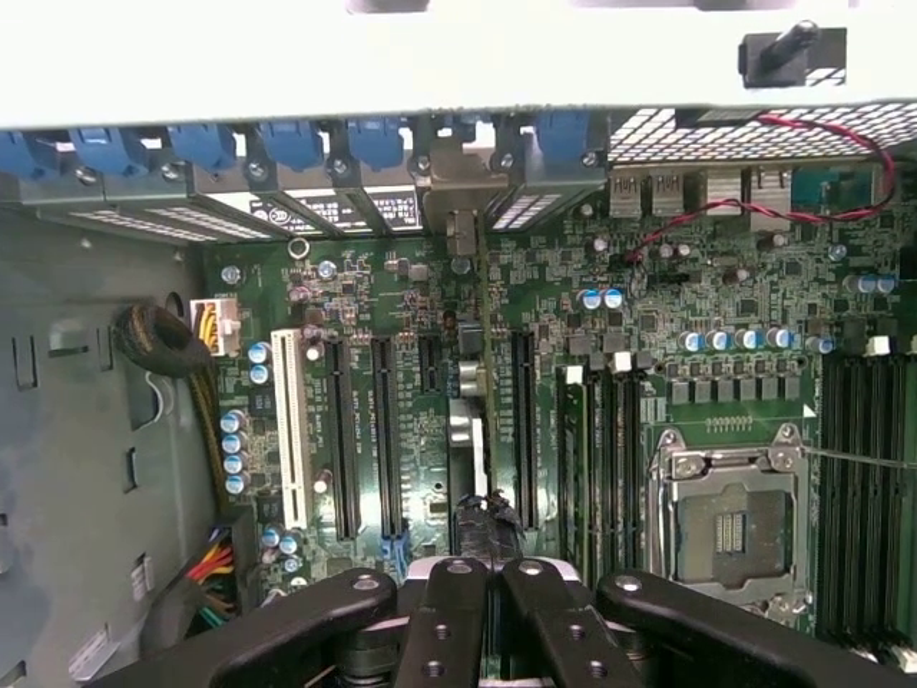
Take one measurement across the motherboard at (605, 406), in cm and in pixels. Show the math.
Actual size: about 30.2 cm
Edges: (220, 388), (881, 419)
Size in pixels = sqrt((881 - 220)^2 + (419 - 388)^2) = 662 px
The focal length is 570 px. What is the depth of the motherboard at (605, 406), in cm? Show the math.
Distance from the camera = focal length * actual size / size in pixels = 570 * 30.2 / 662 = 26.0 cm
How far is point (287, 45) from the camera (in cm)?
9.3
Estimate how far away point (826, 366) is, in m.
0.26
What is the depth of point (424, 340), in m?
0.25
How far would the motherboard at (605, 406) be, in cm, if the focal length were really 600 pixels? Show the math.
Distance from the camera = focal length * actual size / size in pixels = 600 * 30.2 / 662 = 27.4 cm
